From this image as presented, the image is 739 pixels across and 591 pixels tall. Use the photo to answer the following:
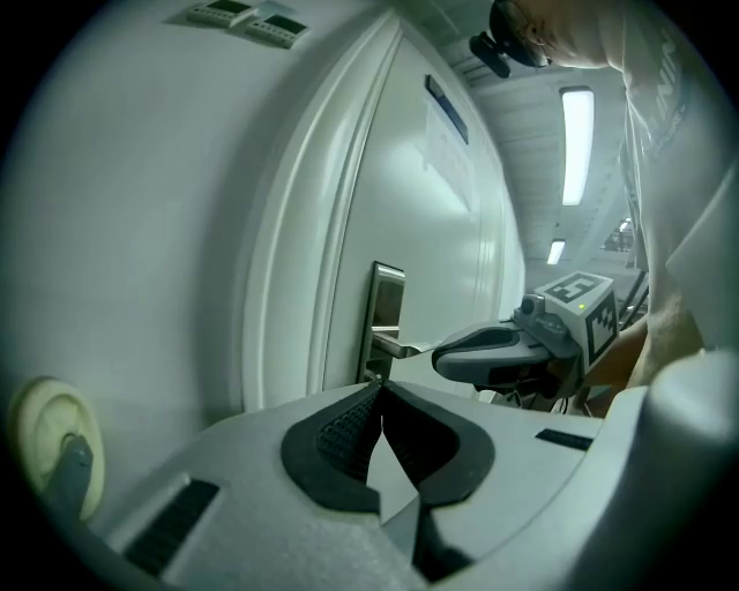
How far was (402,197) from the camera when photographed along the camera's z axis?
0.297 metres

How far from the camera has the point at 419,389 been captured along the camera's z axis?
91mm

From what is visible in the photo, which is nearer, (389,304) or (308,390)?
(308,390)

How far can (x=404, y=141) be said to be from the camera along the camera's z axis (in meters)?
0.287

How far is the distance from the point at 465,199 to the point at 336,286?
0.540 meters

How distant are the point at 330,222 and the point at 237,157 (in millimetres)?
130

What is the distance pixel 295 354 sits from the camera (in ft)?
0.600

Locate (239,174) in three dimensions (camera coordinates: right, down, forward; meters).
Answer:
(-0.137, -0.123, 0.130)

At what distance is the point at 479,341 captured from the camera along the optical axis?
164 mm

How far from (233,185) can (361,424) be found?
22.7 cm

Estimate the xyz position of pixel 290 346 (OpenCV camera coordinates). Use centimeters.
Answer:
(-9.2, 5.7, 17.6)

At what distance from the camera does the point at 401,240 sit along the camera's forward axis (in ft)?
0.998

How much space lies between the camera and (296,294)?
177mm

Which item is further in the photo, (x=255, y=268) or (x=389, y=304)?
(x=389, y=304)

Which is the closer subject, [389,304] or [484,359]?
[484,359]

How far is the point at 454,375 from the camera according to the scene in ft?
0.458

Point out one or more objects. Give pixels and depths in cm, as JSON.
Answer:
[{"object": "plate", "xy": [386, 303], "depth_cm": 27.9}]

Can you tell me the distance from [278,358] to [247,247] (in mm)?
116
